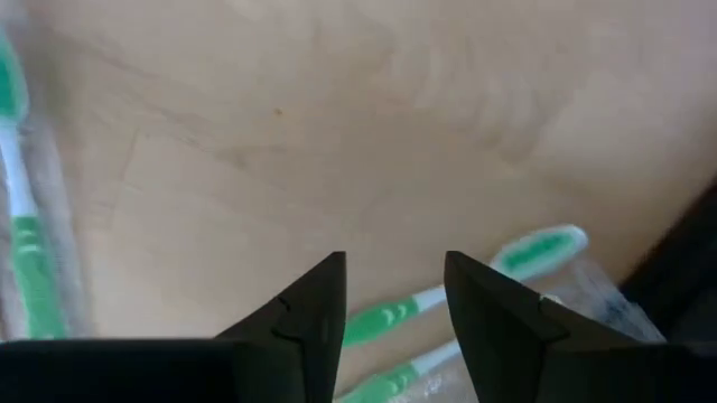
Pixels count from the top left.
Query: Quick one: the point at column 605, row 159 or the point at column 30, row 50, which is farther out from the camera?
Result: point at column 605, row 159
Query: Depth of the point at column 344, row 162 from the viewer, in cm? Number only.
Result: 12.7
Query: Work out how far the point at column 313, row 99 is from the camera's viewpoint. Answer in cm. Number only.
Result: 11.9
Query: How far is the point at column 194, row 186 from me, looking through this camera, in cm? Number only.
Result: 12.7
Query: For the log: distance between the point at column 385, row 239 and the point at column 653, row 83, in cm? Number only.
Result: 10.8
